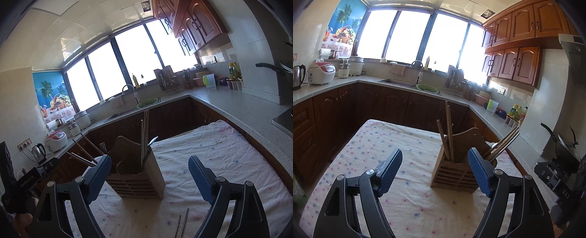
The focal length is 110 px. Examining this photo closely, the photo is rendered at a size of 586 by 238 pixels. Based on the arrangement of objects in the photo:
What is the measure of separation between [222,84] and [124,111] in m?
1.415

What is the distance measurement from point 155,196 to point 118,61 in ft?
6.856

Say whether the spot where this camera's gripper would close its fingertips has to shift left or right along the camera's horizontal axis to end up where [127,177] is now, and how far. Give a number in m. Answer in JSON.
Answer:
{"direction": "left", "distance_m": 0.051}

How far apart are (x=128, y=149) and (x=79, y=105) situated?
2424mm

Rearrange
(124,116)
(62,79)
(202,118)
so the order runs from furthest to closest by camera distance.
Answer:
1. (62,79)
2. (124,116)
3. (202,118)

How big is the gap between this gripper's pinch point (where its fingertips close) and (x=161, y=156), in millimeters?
331

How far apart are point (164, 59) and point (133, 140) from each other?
1423mm

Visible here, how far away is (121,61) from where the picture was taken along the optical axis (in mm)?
1749

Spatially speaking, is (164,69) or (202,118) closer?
(202,118)

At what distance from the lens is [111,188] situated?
1.171ft

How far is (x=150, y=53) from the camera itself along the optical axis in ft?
5.474

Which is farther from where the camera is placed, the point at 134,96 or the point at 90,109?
the point at 90,109

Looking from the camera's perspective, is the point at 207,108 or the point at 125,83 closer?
the point at 207,108

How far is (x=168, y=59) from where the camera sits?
5.496 feet

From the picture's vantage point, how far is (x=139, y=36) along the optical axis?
1.560 m

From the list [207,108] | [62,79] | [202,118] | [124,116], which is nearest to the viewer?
[207,108]

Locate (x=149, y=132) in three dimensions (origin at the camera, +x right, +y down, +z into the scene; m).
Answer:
(0.005, 0.076, 1.380)

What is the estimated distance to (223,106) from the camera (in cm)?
52.6

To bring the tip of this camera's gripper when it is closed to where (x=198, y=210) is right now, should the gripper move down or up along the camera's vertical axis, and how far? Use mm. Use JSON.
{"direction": "down", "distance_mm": 159}

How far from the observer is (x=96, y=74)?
188.2 centimetres

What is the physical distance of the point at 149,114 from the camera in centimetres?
130.1

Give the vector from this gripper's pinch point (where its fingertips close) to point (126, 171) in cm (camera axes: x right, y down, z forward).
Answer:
(-5.6, 7.5, 12.6)

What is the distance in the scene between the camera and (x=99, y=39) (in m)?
1.536

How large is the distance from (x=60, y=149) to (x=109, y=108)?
3.700 ft

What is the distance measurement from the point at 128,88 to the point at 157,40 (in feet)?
3.356

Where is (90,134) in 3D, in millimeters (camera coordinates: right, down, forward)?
(-843, 130, 1480)

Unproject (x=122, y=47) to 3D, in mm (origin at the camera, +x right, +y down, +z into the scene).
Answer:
(-477, -1431, 1659)
